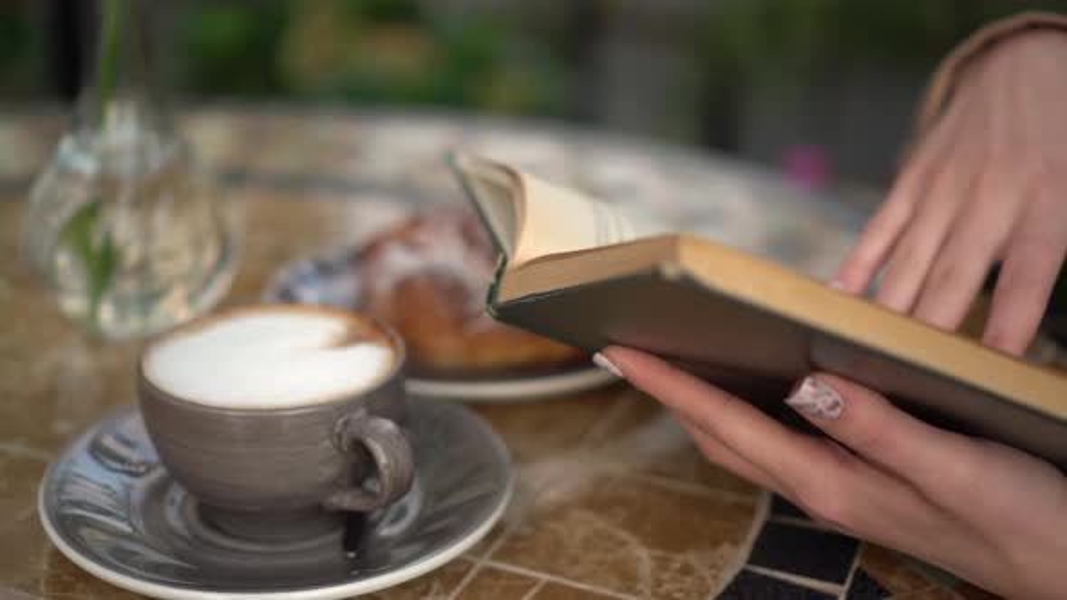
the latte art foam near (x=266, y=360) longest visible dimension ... 3.7 inches.
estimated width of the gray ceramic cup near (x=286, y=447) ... 3.5 inches.
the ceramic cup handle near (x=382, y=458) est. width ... 1.1 inches.
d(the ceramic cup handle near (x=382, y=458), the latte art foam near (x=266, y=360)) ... 2.5 inches.
